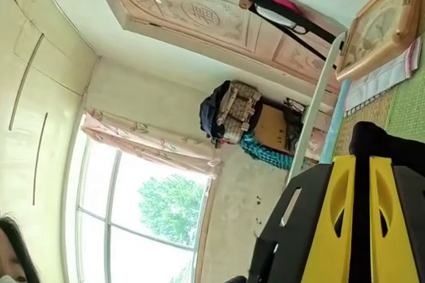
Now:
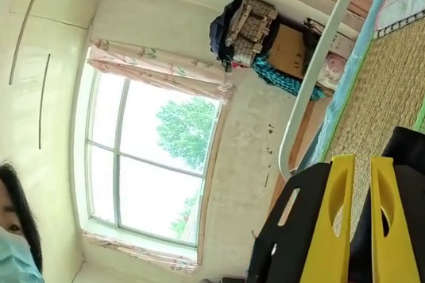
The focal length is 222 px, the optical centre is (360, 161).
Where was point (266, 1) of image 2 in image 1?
[250, 84]
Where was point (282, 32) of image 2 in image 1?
[265, 112]
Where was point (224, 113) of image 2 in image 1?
[213, 187]
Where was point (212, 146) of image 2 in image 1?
[203, 219]
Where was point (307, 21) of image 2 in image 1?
[287, 100]
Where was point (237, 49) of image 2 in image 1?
[227, 128]
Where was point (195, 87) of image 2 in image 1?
[185, 163]
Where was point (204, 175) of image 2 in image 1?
[196, 248]
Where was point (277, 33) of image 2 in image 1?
[261, 113]
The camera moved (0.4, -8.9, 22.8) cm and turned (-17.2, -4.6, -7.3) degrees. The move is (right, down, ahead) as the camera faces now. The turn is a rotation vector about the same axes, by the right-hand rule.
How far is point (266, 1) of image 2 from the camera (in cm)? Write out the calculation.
Match in image 1: (250, 84)
Lens distortion: too large to triangulate
Depth by eye ≈ 166.7 cm
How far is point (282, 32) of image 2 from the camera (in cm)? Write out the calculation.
Match in image 1: (265, 112)
Lens distortion: too large to triangulate
Depth by eye ≈ 196.4 cm
